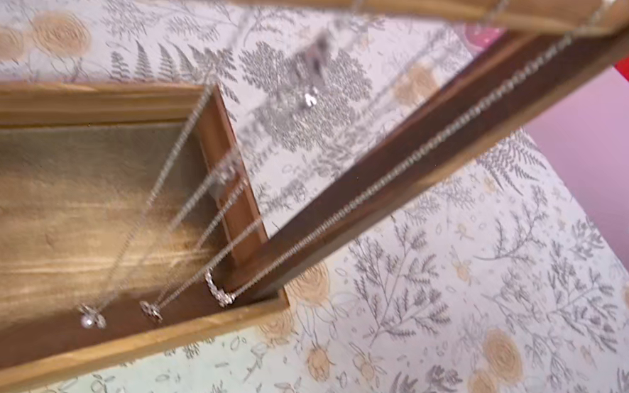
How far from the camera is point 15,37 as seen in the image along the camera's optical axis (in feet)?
0.940

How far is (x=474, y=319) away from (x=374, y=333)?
9.9 centimetres

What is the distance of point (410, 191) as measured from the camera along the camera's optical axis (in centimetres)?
17.9

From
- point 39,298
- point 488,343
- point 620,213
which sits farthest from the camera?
point 620,213

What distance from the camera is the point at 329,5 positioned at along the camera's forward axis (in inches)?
2.65

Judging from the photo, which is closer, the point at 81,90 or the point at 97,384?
the point at 97,384

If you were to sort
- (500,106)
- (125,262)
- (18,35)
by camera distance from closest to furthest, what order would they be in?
(500,106), (125,262), (18,35)

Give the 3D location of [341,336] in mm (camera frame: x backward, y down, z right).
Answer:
(-327, 87, 15)

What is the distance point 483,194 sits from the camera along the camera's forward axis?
1.557ft

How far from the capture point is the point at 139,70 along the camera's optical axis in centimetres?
32.8

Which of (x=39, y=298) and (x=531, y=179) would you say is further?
(x=531, y=179)

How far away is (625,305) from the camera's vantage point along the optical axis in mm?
517

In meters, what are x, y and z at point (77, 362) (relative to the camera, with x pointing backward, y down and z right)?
(-0.205, 0.070, -0.108)

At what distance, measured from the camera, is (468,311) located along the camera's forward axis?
0.396m

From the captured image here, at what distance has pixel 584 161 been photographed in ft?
2.014

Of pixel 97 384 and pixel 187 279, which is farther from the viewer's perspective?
pixel 187 279

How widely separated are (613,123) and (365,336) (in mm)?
416

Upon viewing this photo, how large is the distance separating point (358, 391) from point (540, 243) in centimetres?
26.3

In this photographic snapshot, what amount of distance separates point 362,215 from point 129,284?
0.472 feet

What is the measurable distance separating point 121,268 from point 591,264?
0.455 meters

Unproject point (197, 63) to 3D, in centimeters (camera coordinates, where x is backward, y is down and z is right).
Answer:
(-36.0, -9.8, -9.4)

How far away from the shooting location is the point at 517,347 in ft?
1.345

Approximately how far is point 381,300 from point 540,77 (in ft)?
0.793
